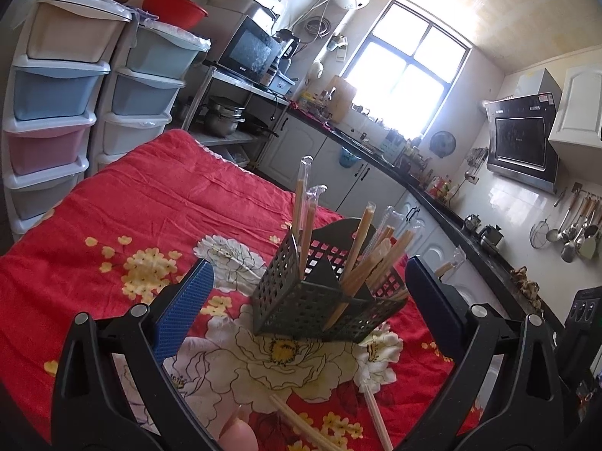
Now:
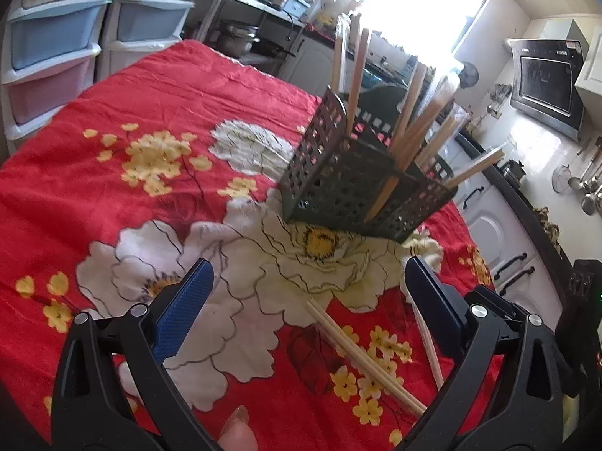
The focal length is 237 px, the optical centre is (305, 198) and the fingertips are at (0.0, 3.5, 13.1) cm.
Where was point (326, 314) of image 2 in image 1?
[286, 405]
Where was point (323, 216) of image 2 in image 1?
[287, 329]
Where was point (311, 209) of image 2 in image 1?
[275, 325]
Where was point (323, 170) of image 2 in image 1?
[283, 302]
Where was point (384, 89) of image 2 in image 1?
[340, 222]
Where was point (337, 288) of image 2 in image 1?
[296, 385]
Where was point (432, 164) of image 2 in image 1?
[385, 279]
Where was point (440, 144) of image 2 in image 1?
[396, 257]
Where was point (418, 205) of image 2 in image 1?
[371, 315]
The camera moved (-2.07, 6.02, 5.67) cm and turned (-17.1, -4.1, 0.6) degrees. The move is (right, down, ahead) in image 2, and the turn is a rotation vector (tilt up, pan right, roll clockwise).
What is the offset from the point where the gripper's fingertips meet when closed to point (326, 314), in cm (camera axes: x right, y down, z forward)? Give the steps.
Same point in image 1: (286, 405)
Lens distortion: too large to triangulate
Depth ≈ 17.3 cm
Right of the camera ≈ 1.7 cm
Down from the camera ≈ 9.3 cm
Offset = (right, down, depth) - fingertips = (1.7, 9.3, 17.3) - (0.0, 3.5, 13.1) = (1.7, 5.8, 4.2) cm
Would closing now pinch that exact spot? no
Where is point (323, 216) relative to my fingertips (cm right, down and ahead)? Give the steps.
Same point in image 1: (287, 329)
Lens distortion: too large to triangulate
Depth ≈ 23.7 cm
Right of the camera = (x - centre x) × depth / focal length = (323 - 305) × 23.7 / 237 = 1.8 cm
Down from the camera = (y - centre y) × depth / focal length = (216 - 198) × 23.7 / 237 = 1.8 cm
Offset = (right, down, depth) - fingertips = (1.8, 1.8, 23.7) - (0.0, 3.5, 13.1) = (1.8, -1.7, 10.6) cm
Would closing now pinch that exact spot? no
